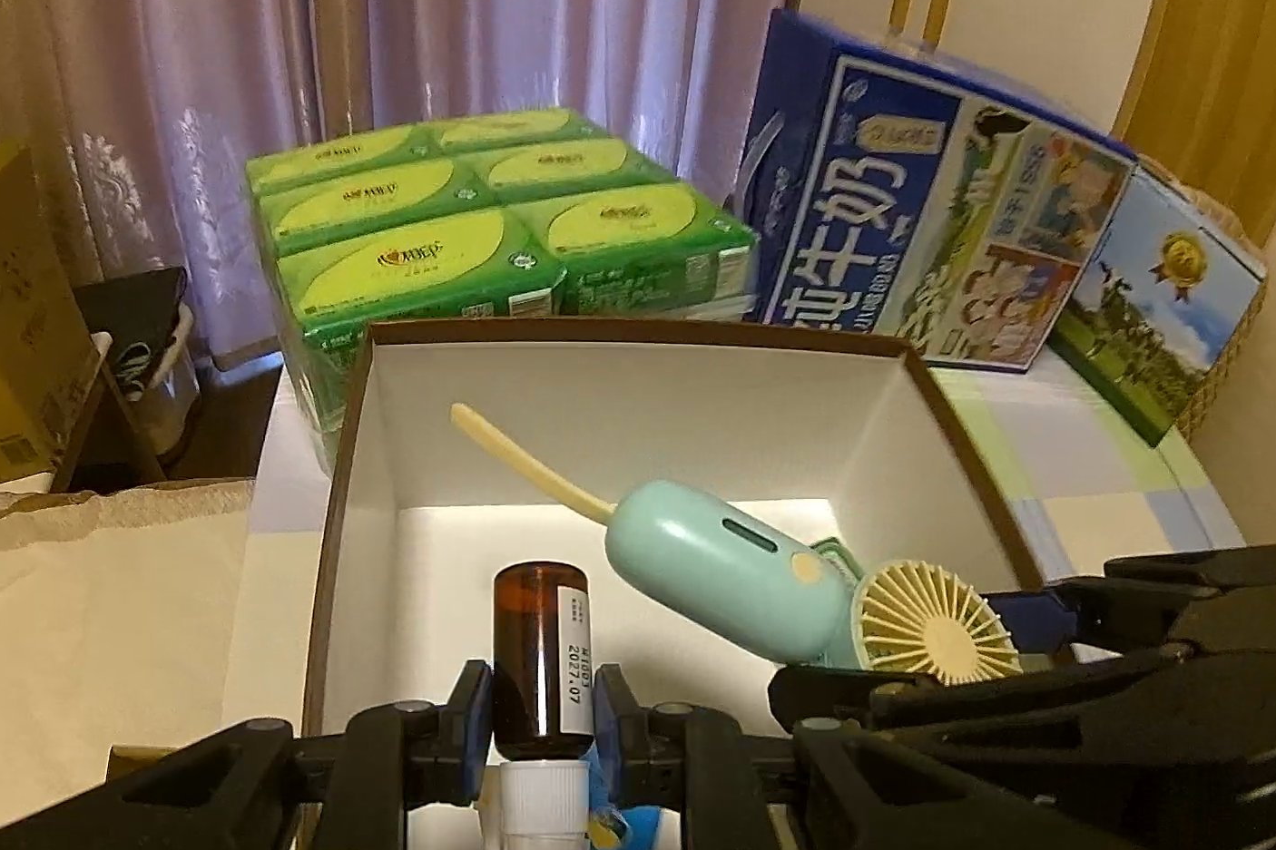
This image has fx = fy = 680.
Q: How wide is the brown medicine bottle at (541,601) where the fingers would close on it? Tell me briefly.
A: I'd put it at 2.1 cm.
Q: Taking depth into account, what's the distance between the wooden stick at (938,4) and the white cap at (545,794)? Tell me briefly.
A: Looks like 97.6 cm.
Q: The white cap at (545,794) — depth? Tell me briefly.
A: Roughly 13.0 cm.
